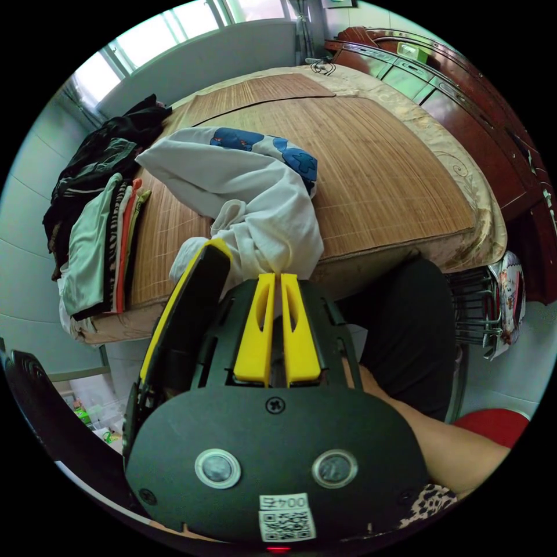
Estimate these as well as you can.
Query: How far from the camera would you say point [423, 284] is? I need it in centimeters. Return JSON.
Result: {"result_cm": 23.5}
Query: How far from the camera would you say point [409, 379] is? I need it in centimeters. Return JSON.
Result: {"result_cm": 18.4}
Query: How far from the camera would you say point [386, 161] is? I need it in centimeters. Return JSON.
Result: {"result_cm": 32.0}
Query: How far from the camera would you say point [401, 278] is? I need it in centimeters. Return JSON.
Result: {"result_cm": 28.0}
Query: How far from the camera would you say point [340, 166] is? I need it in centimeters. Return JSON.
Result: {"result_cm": 32.8}
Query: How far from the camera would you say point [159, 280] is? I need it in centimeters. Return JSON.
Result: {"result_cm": 32.8}
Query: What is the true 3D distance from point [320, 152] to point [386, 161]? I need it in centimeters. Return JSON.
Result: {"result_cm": 19.2}
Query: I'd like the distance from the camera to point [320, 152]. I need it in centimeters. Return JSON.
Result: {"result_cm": 34.4}
